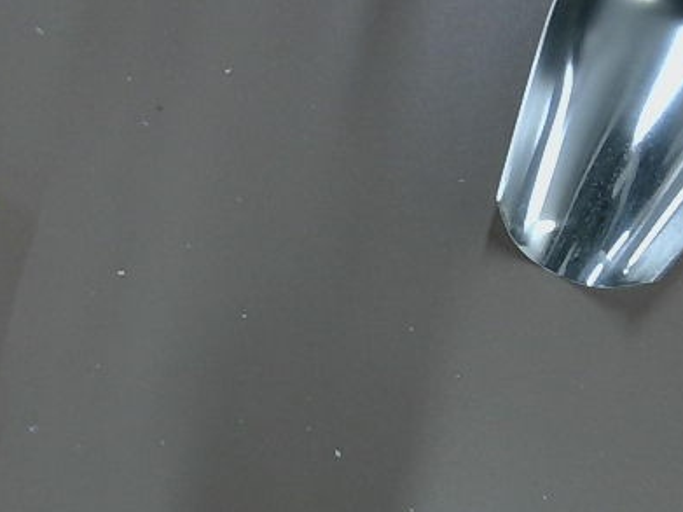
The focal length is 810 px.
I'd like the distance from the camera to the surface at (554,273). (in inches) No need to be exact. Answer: Maybe 13 in.
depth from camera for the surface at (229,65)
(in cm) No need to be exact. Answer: 35 cm or so.
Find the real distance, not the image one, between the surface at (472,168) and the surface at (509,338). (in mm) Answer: My estimate is 70 mm.
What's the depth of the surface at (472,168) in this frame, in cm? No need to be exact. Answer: Somewhere near 33 cm.
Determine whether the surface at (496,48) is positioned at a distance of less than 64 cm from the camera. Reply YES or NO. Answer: YES
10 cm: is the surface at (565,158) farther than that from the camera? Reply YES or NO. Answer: YES
